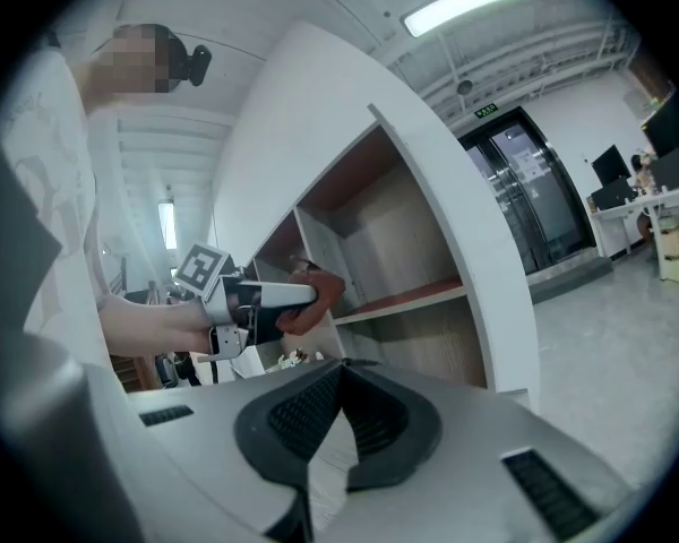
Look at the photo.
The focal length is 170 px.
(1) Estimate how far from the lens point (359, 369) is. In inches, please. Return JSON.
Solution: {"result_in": 3.6}
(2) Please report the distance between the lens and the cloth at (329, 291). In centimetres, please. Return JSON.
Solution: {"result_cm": 25.5}
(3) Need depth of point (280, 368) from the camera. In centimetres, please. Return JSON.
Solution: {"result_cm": 71.8}
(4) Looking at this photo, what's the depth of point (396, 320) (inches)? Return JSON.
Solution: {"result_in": 15.7}
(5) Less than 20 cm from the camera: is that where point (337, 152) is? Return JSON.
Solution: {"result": false}
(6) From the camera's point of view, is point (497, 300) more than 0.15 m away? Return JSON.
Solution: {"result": true}
